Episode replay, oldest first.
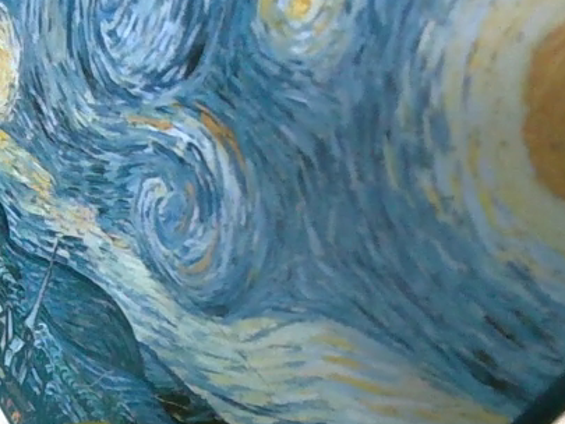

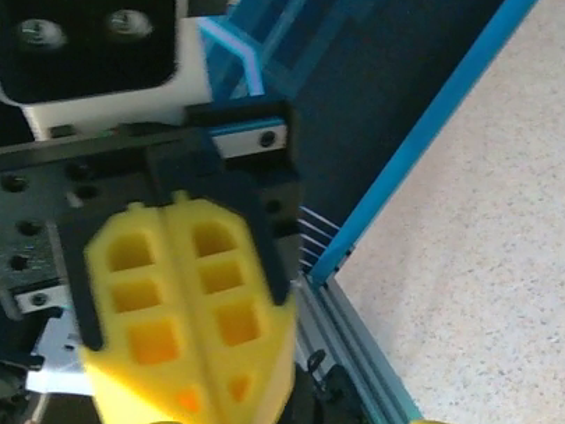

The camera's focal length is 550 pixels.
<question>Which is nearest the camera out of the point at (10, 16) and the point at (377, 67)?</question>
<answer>The point at (10, 16).</answer>
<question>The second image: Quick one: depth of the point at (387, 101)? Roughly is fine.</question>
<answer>Roughly 78 cm.</answer>
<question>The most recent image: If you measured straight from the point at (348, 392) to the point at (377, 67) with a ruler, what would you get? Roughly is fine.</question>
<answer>Roughly 43 cm.</answer>
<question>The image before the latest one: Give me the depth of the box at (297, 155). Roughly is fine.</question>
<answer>Roughly 7 cm.</answer>
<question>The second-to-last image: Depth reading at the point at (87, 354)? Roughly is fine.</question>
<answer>Roughly 10 cm.</answer>
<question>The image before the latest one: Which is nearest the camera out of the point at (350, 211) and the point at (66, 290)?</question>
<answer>The point at (350, 211).</answer>
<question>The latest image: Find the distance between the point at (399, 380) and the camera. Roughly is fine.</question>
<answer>Roughly 57 cm.</answer>
